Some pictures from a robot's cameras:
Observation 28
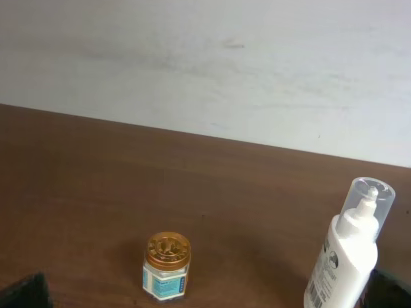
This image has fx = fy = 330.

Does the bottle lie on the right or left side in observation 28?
Right
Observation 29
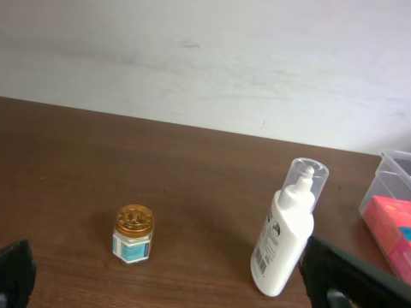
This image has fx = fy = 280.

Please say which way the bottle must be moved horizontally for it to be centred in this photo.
Left
